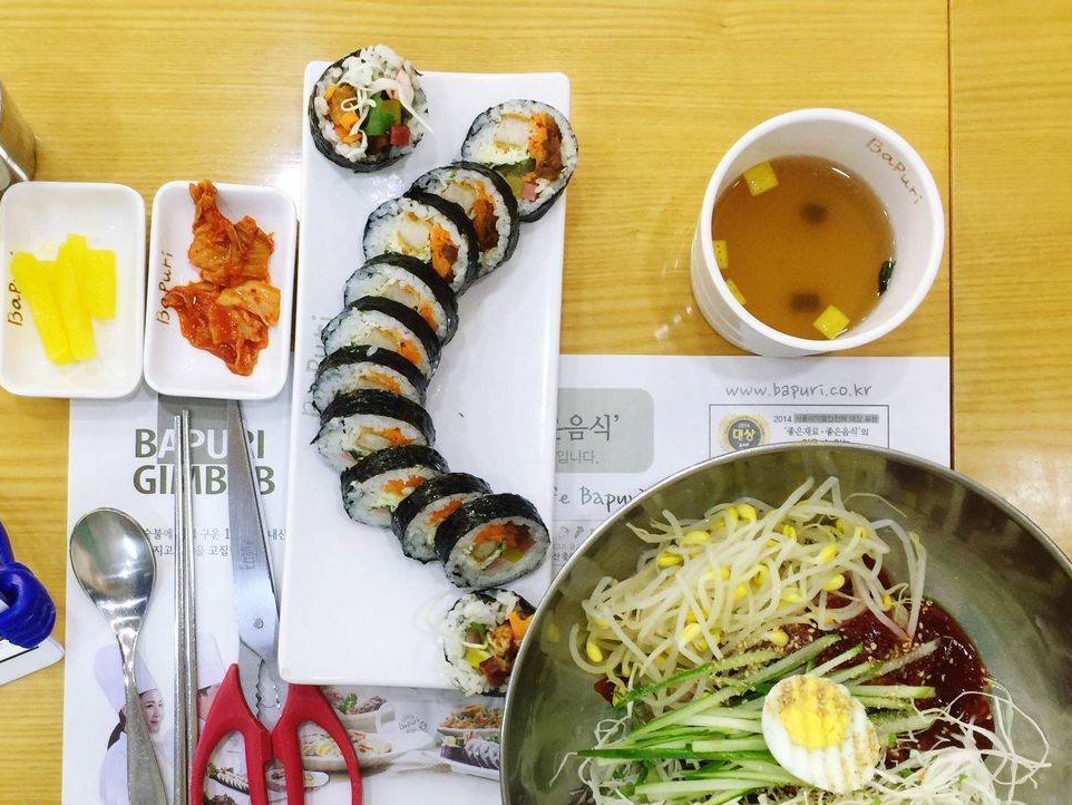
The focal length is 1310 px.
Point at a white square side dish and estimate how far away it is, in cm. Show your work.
Location: (176, 269)
Opposite edges: (205, 397), (227, 183)
Span in the image = sqrt((227 - 205)**2 + (397 - 183)**2) = 215 px
Actual span ~ 10.1 cm
Depth = focal length * actual span / span in the image = 1310 * 10.1 / 215 = 61.5 cm
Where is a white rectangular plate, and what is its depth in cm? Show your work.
Location: (463, 401)
Opposite edges: (364, 679), (480, 76)
Span in the image = sqrt((480 - 364)**2 + (679 - 76)**2) = 614 px
Actual span ~ 28.3 cm
Depth = focal length * actual span / span in the image = 1310 * 28.3 / 614 = 60.4 cm
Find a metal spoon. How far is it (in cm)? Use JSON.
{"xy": [123, 607], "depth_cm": 61.8}
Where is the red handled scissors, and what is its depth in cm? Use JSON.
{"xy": [262, 692], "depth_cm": 62.2}
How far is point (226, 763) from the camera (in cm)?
62.3
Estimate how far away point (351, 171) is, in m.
0.601
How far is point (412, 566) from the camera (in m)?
0.598
